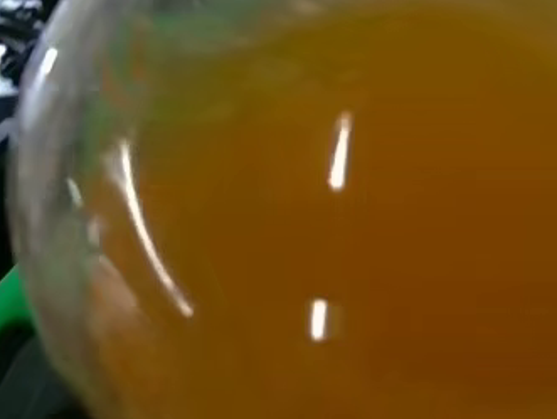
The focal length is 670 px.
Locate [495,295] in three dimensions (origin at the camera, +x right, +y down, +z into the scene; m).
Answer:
(0.022, 0.009, 0.066)

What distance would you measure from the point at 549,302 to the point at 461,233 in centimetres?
1.2

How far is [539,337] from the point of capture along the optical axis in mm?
63

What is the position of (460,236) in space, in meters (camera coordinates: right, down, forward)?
(0.020, 0.003, 0.072)

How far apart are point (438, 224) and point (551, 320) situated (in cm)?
1.7

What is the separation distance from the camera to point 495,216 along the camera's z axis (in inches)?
2.94

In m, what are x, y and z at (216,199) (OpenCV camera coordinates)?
(-0.007, -0.001, 0.079)

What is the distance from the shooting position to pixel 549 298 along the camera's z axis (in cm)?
6.6

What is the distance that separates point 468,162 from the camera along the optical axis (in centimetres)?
8.1

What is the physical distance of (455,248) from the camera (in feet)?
0.233

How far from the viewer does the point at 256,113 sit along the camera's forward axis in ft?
0.301

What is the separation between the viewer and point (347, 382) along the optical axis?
0.207 feet

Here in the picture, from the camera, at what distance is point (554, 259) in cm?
6.9

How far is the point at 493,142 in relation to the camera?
84mm

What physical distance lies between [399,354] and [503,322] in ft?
0.036
